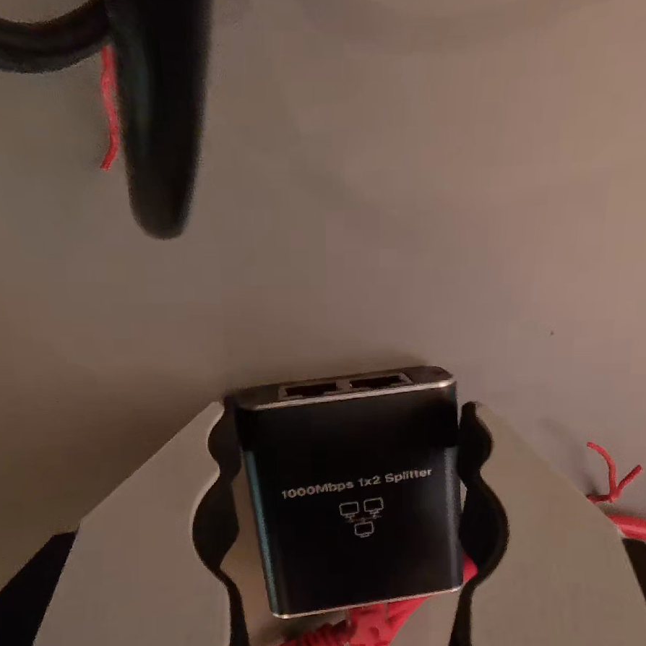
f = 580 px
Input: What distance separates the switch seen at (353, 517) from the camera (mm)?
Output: roughly 137 millimetres
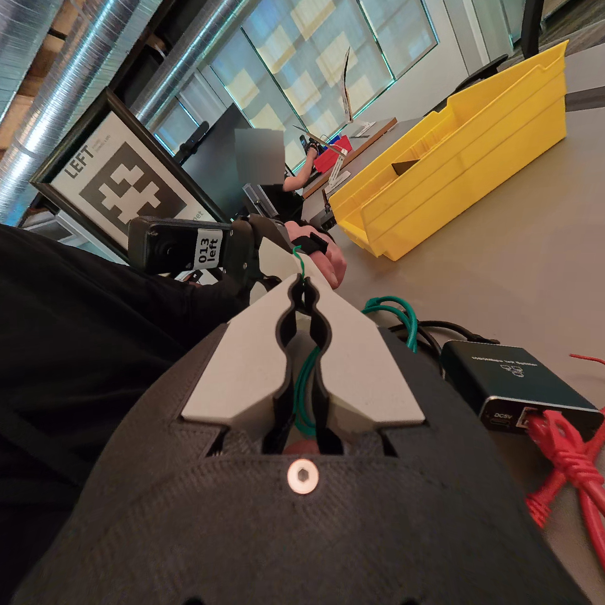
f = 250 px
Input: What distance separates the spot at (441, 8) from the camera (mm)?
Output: roughly 3650 millimetres
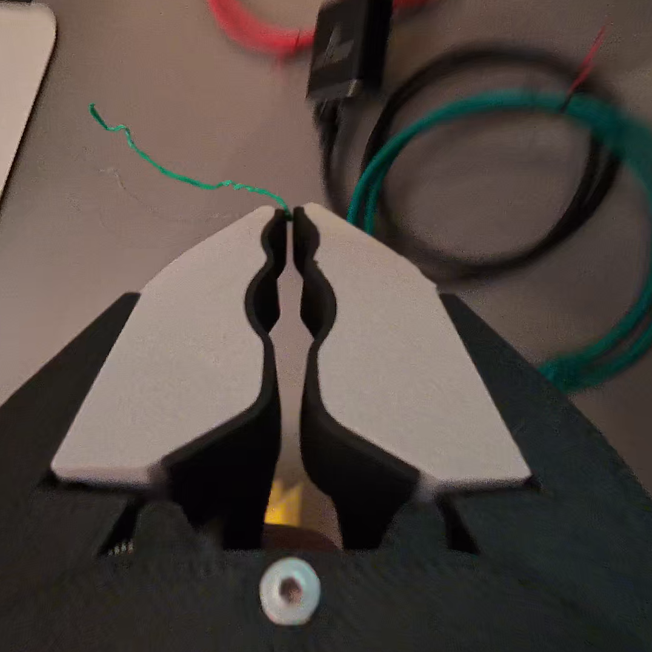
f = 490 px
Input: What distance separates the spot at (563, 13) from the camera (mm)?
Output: roughly 273 millimetres
